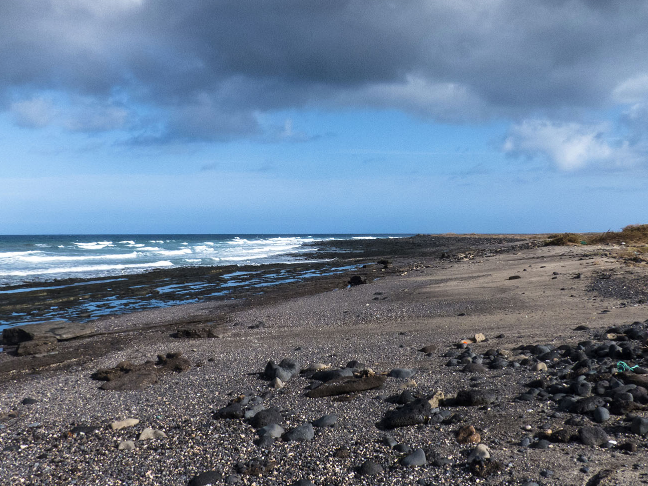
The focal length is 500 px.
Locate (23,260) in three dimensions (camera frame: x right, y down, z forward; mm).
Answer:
(-25977, 1545, 43051)

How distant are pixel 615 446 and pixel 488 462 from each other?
48.7 inches

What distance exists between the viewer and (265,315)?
575 inches

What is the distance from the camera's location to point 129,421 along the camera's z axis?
6185 mm

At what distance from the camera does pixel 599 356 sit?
754 centimetres

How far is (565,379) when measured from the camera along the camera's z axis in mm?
6593

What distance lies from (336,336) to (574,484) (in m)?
7.19

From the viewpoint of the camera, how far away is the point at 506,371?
23.8 ft

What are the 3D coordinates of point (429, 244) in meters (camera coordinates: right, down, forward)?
(15.42, 0.20, 73.67)

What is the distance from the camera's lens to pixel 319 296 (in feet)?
61.3

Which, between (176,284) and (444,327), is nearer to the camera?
(444,327)

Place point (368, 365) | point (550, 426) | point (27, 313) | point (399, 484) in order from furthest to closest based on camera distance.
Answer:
1. point (27, 313)
2. point (368, 365)
3. point (550, 426)
4. point (399, 484)

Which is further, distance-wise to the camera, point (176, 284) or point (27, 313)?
point (176, 284)

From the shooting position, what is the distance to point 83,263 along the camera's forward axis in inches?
1572

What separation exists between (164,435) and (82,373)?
13.4 feet

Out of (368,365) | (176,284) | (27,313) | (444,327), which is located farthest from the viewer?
(176,284)

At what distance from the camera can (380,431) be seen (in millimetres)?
5470

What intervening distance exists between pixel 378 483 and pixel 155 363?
6.09 metres

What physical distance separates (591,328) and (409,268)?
18.4m

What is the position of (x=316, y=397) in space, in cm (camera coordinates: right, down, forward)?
(-10, 208, 675)

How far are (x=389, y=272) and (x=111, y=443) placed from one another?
863 inches

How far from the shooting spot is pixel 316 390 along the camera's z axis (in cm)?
695

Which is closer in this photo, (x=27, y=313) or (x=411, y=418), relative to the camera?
(x=411, y=418)
